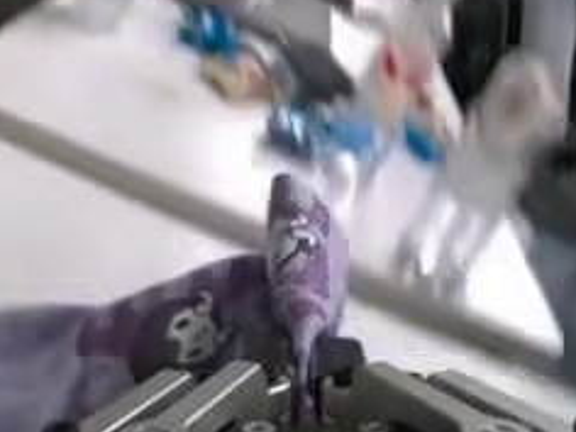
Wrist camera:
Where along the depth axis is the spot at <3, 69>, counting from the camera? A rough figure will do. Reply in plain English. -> 71cm, roughly.
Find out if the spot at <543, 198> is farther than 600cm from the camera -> No.
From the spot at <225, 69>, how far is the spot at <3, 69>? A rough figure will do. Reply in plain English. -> Straight line: 28cm.
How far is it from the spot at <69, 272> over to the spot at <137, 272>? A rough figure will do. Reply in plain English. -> About 5cm apart.
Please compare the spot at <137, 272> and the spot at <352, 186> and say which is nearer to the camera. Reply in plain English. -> The spot at <137, 272> is nearer.
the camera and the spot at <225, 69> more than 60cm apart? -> Yes.
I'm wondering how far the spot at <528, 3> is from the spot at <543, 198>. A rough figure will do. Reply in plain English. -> 170cm or so.
